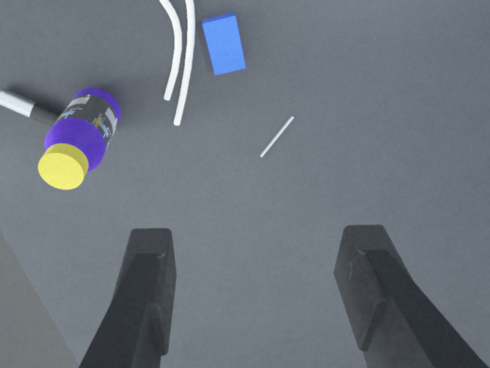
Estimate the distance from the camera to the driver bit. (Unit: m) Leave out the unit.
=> 0.358
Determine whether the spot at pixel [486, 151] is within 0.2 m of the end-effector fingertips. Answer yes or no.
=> no
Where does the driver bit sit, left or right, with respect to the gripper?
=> right
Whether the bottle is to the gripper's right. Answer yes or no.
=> no
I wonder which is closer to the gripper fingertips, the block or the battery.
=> block
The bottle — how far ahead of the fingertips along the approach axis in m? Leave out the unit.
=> 0.166
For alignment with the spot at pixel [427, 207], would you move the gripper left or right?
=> right
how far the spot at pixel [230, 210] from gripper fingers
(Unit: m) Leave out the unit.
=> 0.307
